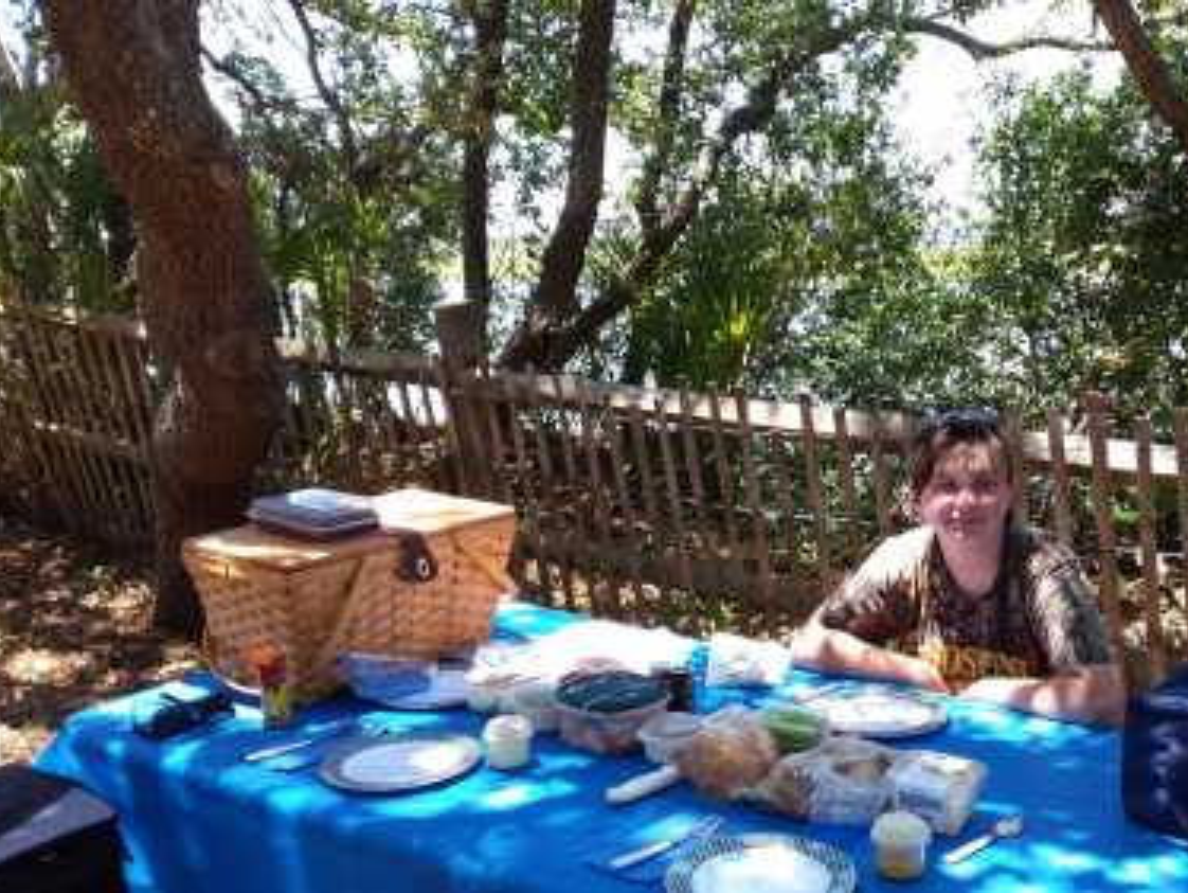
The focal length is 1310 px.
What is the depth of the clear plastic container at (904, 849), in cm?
183.1
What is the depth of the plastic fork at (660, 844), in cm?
195.8
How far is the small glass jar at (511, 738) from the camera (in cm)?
228.5
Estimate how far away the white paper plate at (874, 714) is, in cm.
246.7
